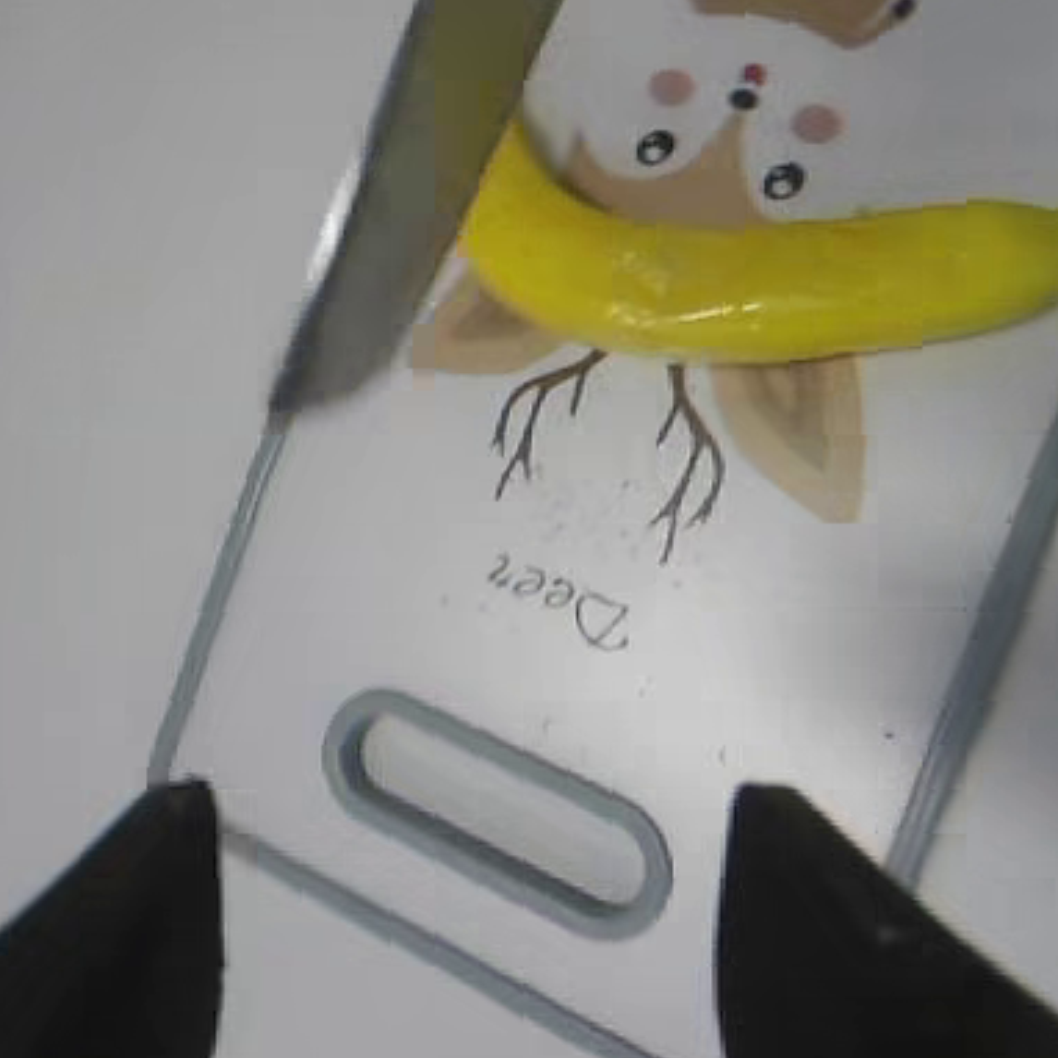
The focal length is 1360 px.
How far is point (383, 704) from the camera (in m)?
0.408
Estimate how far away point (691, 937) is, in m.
0.371
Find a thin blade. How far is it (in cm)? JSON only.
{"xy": [414, 228], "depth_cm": 41.6}
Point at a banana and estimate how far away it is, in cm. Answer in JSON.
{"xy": [776, 292], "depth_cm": 34.1}
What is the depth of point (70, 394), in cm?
46.7
